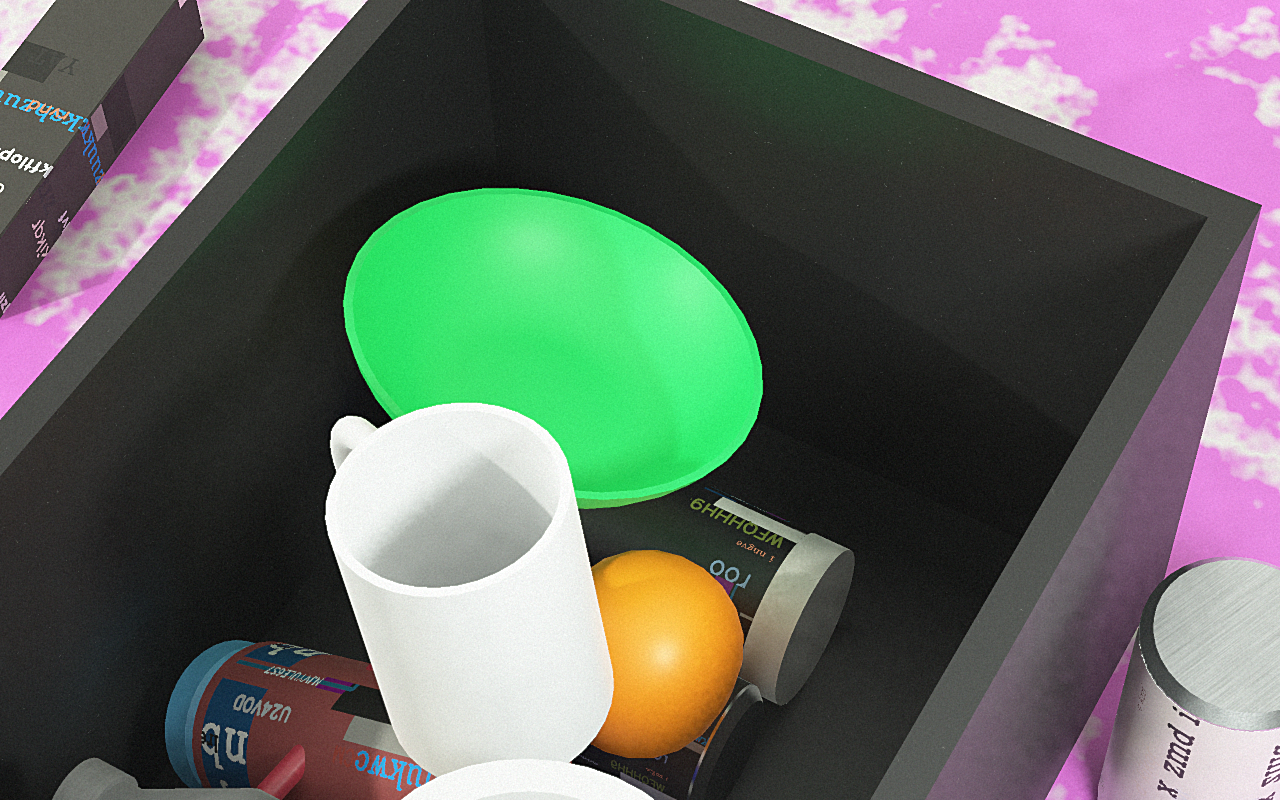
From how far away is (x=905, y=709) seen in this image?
0.976m

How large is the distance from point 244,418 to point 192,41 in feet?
1.063

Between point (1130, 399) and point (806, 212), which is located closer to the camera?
point (1130, 399)

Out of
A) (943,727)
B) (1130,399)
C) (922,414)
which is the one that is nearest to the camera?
(943,727)

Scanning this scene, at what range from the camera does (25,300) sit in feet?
3.620

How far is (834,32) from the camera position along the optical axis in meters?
1.186

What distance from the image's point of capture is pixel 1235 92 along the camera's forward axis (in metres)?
1.159

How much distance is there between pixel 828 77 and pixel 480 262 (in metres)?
0.138

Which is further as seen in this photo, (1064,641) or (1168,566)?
(1168,566)

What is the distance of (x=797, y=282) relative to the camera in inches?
38.24

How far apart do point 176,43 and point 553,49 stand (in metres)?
0.285

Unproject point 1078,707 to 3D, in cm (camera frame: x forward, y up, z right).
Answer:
(93.4, -10.9, 15.6)

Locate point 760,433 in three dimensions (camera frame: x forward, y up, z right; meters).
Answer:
(1.052, -0.013, 0.048)

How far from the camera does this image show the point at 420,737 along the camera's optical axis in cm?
79.5

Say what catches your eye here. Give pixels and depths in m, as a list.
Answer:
- mug (488,635): 0.747 m

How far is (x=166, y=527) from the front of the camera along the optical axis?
0.891 meters

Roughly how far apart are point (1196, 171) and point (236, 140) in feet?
1.372

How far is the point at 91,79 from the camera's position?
1127 mm
